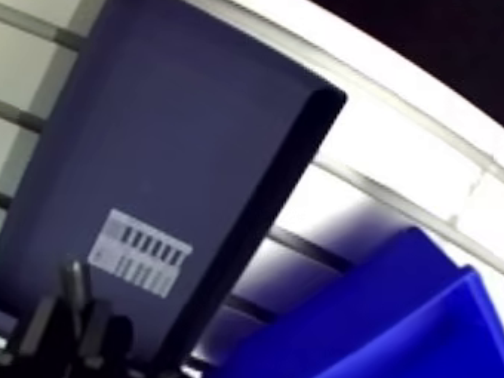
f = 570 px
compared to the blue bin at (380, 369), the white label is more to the left in this shot.
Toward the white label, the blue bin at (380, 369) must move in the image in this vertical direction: up.
